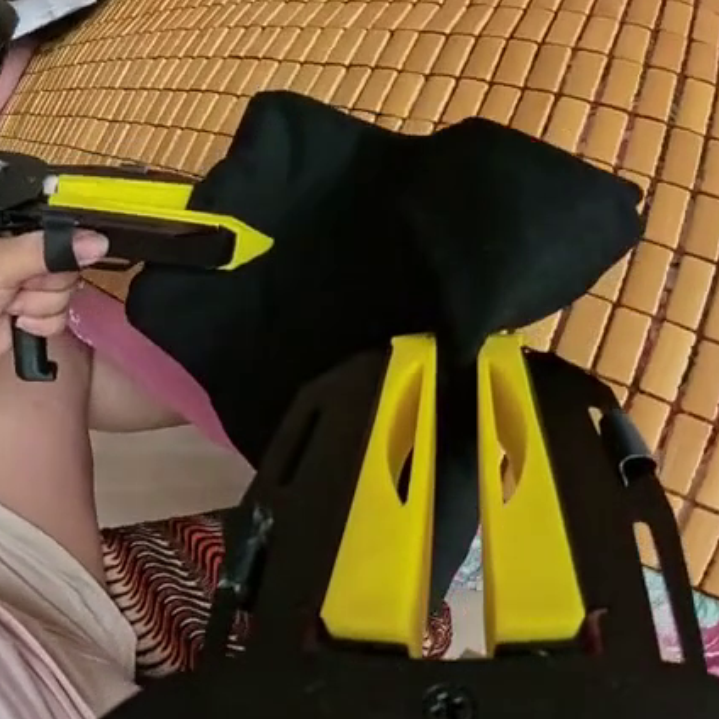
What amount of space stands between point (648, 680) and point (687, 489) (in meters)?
0.18

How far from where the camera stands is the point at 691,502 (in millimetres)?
175

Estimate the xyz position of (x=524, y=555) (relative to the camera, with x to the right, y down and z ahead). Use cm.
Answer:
(2.4, 3.0, 6.5)

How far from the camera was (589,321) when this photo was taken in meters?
0.19

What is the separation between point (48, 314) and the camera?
0.795 feet

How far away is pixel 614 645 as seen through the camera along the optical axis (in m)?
0.05

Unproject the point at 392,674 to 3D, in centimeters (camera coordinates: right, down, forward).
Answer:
(0.2, 3.7, 4.9)

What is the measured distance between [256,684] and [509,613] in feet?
0.12

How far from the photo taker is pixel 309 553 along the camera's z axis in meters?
0.07

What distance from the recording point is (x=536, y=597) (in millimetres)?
60

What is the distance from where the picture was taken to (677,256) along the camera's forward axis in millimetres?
174

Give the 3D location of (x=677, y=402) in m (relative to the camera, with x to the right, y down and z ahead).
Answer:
(0.139, 0.021, 0.177)

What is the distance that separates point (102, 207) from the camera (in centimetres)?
19.9

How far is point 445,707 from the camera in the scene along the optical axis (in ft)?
0.15
